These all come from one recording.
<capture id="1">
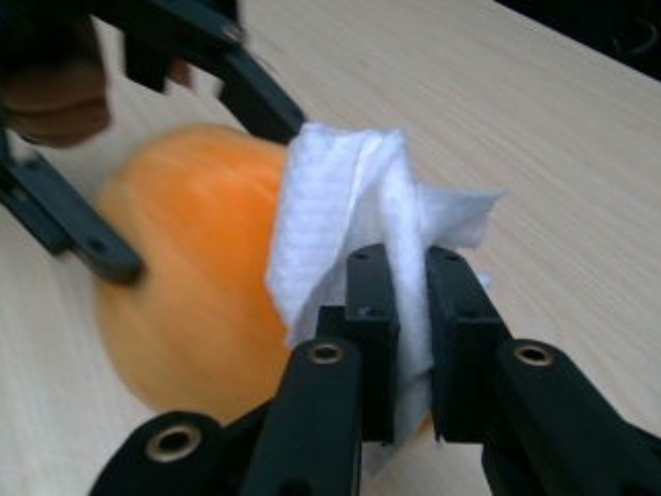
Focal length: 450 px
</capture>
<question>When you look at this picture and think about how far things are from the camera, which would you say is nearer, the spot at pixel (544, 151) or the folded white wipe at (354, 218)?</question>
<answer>The folded white wipe at (354, 218) is closer to the camera.</answer>
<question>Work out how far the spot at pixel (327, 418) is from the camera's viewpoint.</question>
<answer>5.4 centimetres, roughly.</answer>
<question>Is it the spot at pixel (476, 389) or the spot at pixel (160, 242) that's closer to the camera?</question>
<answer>The spot at pixel (476, 389) is closest.</answer>
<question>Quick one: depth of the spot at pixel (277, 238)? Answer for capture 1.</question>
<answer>Depth: 10.1 centimetres.</answer>
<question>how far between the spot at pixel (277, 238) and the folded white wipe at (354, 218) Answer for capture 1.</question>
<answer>Looks like 1.8 centimetres.</answer>
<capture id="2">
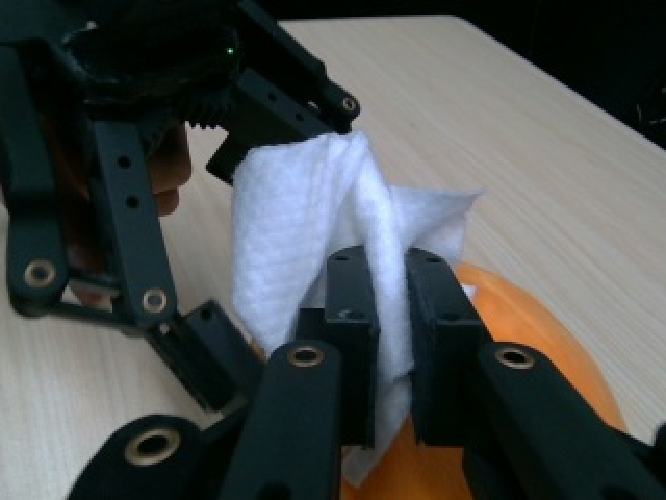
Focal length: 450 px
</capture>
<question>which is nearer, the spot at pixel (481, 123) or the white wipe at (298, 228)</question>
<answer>The white wipe at (298, 228) is nearer.</answer>
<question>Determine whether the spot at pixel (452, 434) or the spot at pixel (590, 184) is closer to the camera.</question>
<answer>The spot at pixel (452, 434).</answer>
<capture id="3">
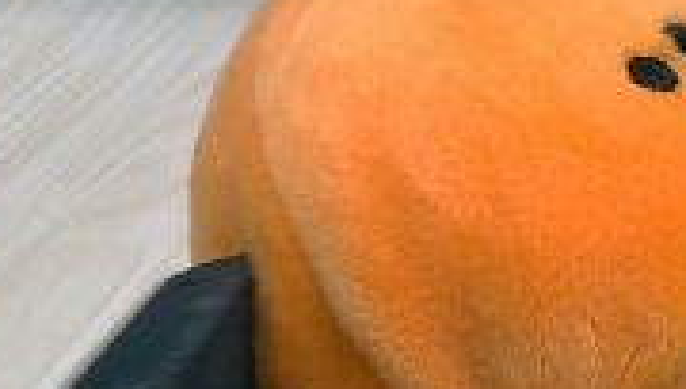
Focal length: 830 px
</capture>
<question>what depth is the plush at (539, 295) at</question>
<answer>It's roughly 7.5 centimetres from the lens.</answer>
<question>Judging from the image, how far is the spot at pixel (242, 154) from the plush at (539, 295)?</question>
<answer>They're about 3.8 centimetres apart.</answer>
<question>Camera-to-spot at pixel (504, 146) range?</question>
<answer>Looks like 8.2 centimetres.</answer>
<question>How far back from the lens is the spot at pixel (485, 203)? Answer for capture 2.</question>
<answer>The spot at pixel (485, 203) sits about 35.1 centimetres away.</answer>
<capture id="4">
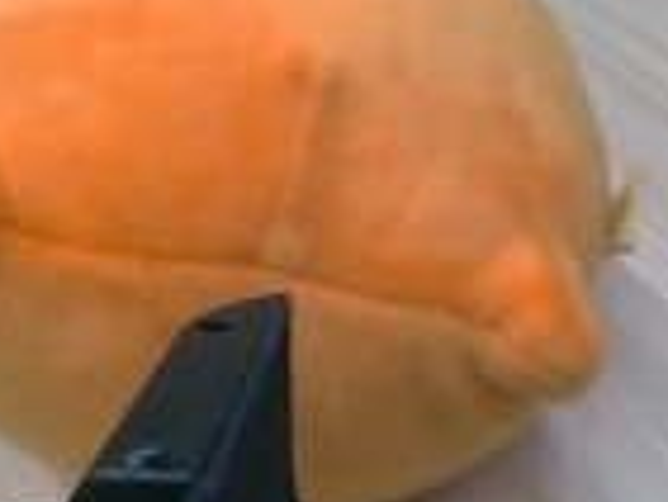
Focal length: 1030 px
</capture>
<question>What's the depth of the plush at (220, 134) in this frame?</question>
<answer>Roughly 13.4 centimetres.</answer>
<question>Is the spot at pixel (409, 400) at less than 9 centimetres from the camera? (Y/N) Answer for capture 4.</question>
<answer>N</answer>
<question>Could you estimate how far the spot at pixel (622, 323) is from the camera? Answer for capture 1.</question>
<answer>Close to 23.7 centimetres.</answer>
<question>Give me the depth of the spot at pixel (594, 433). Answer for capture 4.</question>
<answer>Somewhere near 21.6 centimetres.</answer>
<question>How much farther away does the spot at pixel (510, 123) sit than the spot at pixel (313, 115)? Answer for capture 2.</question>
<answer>It's 29.9 centimetres deeper.</answer>
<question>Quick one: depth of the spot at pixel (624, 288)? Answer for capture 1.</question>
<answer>It's 25.4 centimetres away.</answer>
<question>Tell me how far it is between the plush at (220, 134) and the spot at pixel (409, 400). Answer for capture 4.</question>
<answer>roughly 4.6 centimetres</answer>
